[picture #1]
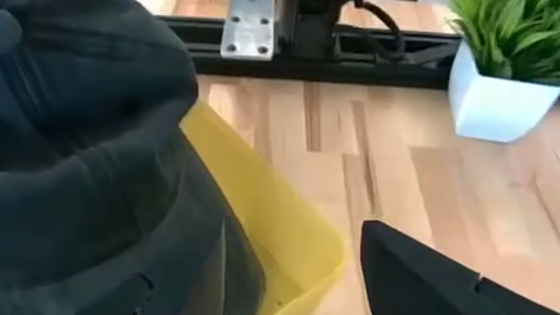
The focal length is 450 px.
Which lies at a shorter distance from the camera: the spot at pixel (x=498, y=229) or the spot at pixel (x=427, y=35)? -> The spot at pixel (x=498, y=229), it seems.
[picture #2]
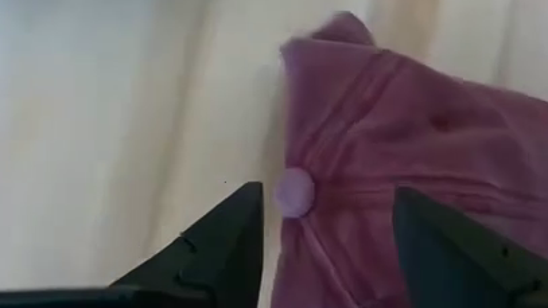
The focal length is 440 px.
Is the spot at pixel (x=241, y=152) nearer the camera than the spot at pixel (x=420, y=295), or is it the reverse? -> Closer: the spot at pixel (x=420, y=295)
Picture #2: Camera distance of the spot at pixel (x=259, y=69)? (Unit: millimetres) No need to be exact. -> Looks like 267 mm.
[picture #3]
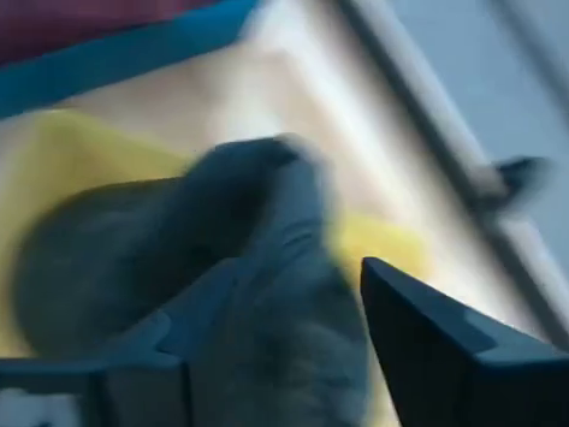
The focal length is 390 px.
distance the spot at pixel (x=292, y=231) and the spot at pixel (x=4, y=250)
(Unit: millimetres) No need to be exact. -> About 255 mm, straight-line.
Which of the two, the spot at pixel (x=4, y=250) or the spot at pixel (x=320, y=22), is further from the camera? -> That's the spot at pixel (x=320, y=22).
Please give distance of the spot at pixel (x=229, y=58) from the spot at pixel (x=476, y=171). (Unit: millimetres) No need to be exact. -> About 223 mm.
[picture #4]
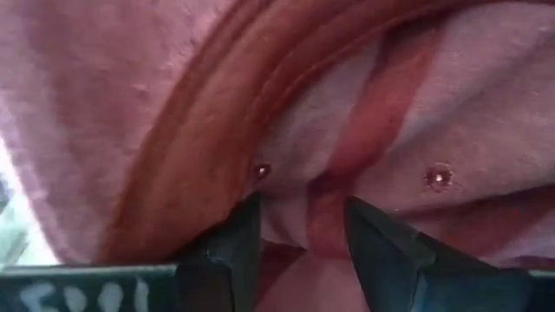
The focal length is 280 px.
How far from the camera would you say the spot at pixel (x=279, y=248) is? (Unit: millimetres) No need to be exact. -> Roughly 120 mm from the viewpoint.
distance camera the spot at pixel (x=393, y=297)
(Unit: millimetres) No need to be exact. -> 71 mm from the camera.
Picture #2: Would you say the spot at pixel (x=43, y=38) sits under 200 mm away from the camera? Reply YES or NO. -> NO.
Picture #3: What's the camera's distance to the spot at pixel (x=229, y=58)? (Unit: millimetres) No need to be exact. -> I'd estimate 317 mm.
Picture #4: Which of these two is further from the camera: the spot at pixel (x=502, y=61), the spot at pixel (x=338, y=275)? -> The spot at pixel (x=338, y=275) is deeper.
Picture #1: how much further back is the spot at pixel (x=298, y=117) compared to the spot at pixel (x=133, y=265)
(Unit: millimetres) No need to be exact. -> Something like 193 mm.
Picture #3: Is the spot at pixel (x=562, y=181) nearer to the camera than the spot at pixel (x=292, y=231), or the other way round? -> That's the spot at pixel (x=292, y=231).
